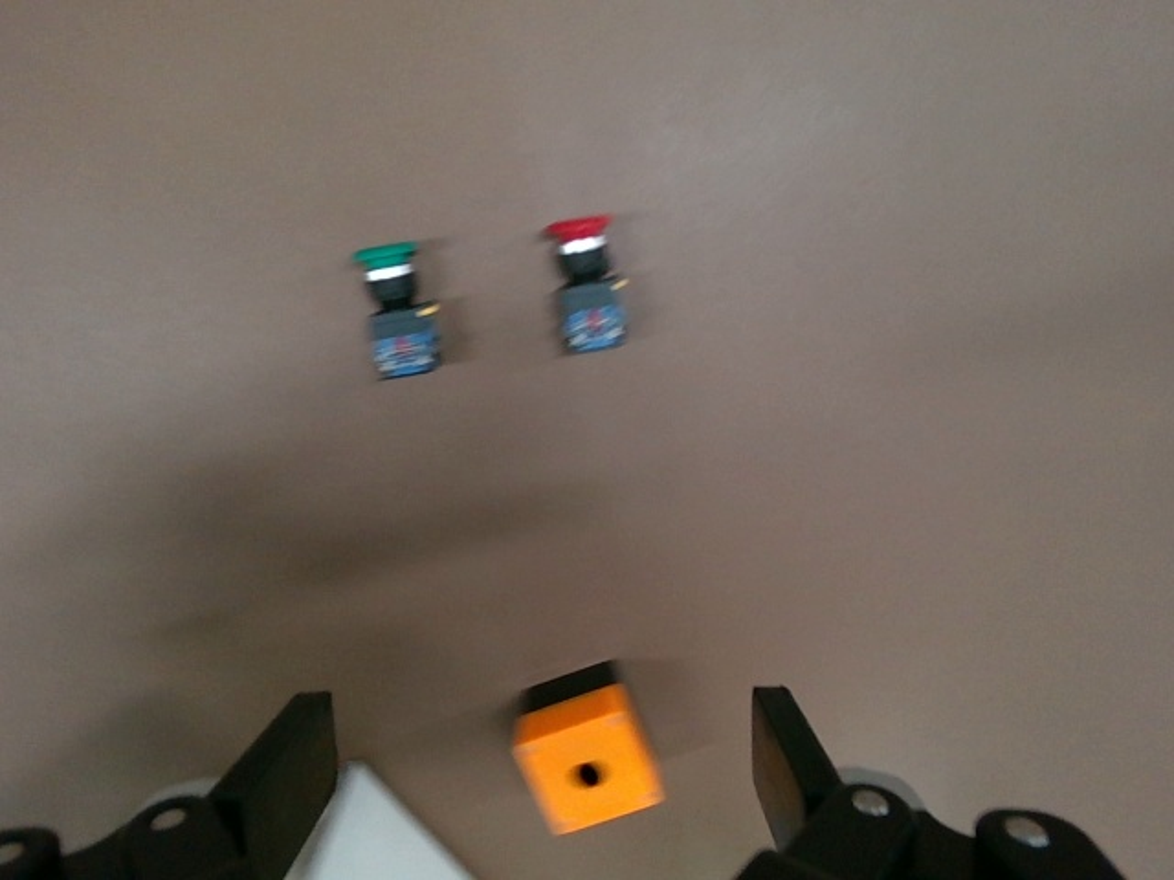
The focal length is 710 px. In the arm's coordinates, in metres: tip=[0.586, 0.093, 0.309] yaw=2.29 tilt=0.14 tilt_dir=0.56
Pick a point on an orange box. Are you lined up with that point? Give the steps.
Orange box: at (580, 750)
Spot straight below the gripper: (580, 412)
Offset right in the image ≈ -0.002 m
Offset up in the image ≈ -0.215 m
Image right, in the arm's axes = (cos(yaw), sin(yaw)) = (cos(2.29), sin(2.29)) = (-0.659, 0.752)
Image up, in the arm's axes = (-sin(yaw), cos(yaw)) = (-0.752, -0.659)
Move = offset right × image right + offset up × image up = -0.002 × (-0.659, 0.752) + (-0.215) × (-0.752, -0.659) = (0.163, 0.140) m
New position = tip + move = (0.586, 0.093) + (0.163, 0.140) = (0.749, 0.233) m
Distance to move = √(0.163² + 0.140²) = 0.215 m
Lined up (within 0.02 m)? 0.215 ≥ 0.02, so no
